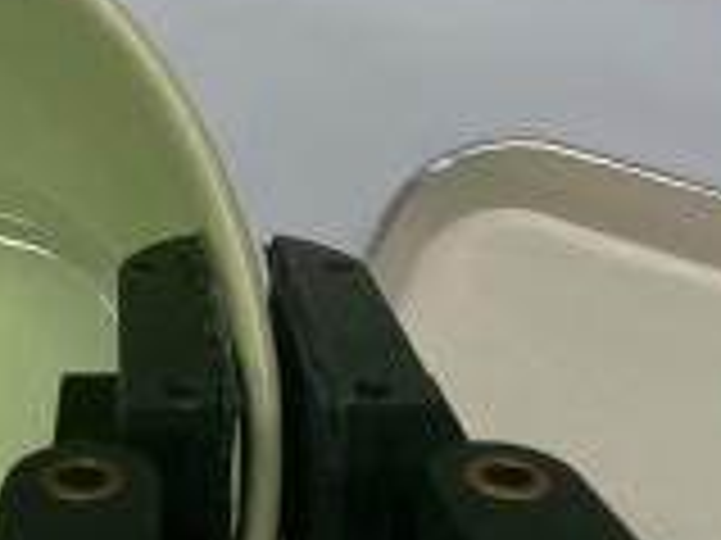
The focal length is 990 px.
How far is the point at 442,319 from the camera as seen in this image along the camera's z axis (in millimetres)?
226

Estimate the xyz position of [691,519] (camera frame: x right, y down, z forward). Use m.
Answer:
(0.062, 0.048, 0.209)

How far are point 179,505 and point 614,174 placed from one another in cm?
17.0

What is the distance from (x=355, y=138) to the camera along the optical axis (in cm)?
24.5

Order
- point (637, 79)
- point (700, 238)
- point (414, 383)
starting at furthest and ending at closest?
point (637, 79)
point (700, 238)
point (414, 383)

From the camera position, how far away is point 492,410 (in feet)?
0.71

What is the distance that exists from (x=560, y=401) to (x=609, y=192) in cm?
4.6

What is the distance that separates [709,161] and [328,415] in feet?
0.62

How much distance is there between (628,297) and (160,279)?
161 mm

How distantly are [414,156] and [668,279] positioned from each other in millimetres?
61

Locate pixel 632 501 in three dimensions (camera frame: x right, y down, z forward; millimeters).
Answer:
(52, 46, 211)

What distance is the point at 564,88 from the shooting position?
0.822 ft

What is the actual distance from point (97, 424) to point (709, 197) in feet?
0.56

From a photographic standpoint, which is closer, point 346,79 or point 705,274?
point 705,274

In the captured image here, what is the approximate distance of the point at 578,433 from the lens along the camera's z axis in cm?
21.6

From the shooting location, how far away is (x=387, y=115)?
0.25 metres

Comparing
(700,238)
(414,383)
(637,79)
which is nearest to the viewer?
(414,383)

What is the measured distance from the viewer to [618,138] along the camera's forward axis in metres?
0.24

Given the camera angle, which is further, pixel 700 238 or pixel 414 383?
pixel 700 238

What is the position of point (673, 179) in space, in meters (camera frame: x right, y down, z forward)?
(0.062, -0.019, 0.220)

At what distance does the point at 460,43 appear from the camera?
25.7 centimetres

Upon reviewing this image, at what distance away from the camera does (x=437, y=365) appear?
221 millimetres
